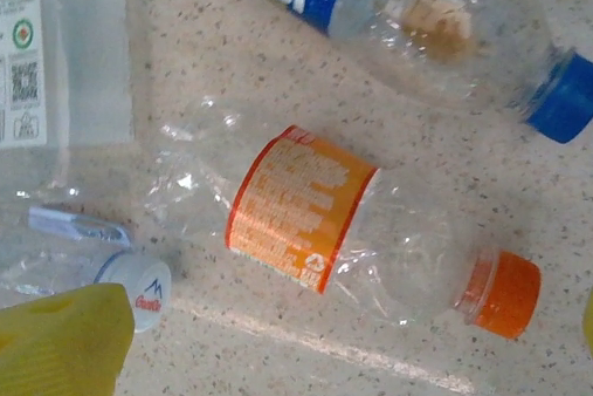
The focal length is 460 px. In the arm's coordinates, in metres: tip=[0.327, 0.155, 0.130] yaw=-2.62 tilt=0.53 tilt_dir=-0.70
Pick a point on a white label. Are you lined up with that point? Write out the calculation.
White label: pixel (8, 29)
Going straight down, the gripper lands at: (392, 241)
Error right in the image ~ -0.163 m
Error up in the image ~ 0.084 m
Image right, in the arm's axes = (cos(yaw), sin(yaw)) = (cos(-2.62), sin(-2.62)) = (-0.867, -0.498)
Image up, in the arm's axes = (-sin(yaw), cos(yaw)) = (0.498, -0.867)
Move = error right * image right + error up * image up = -0.163 * (-0.867, -0.498) + 0.084 * (0.498, -0.867) = (0.183, 0.008) m
Target = tip + move = (0.327, 0.155) + (0.183, 0.008) = (0.510, 0.163) m
Distance to move = sqrt(0.183**2 + 0.008**2) = 0.183 m
Lined up (within 0.02 m)? 0.183 >= 0.02, so no
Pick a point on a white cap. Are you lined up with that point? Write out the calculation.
White cap: pixel (143, 275)
Going straight down, the gripper lands at: (392, 241)
Error right in the image ~ -0.112 m
Error up in the image ~ -0.022 m
Image right, in the arm's axes = (cos(yaw), sin(yaw)) = (cos(-2.62), sin(-2.62)) = (-0.867, -0.498)
Image up, in the arm's axes = (-sin(yaw), cos(yaw)) = (0.498, -0.867)
Move = error right * image right + error up * image up = -0.112 * (-0.867, -0.498) + (-0.022) * (0.498, -0.867) = (0.086, 0.075) m
Target = tip + move = (0.327, 0.155) + (0.086, 0.075) = (0.413, 0.230) m
Distance to move = sqrt(0.086**2 + 0.075**2) = 0.114 m
Lined up (within 0.02 m)? 0.114 >= 0.02, so no
